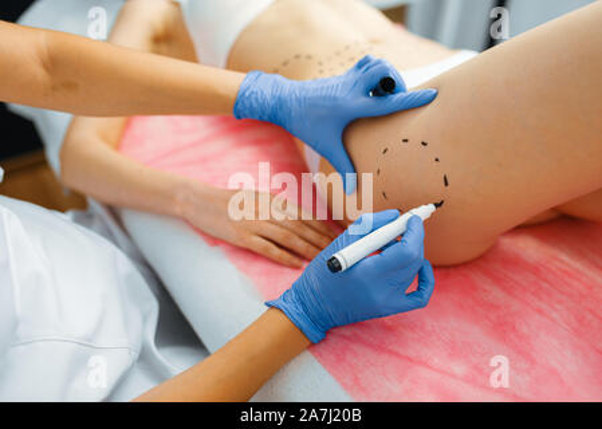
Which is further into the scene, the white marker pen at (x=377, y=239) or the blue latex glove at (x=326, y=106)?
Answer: The blue latex glove
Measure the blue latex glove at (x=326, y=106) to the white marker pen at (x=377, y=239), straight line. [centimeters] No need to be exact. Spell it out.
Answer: Seventeen centimetres
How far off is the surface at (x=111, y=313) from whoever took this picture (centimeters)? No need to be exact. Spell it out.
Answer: Fifty-nine centimetres
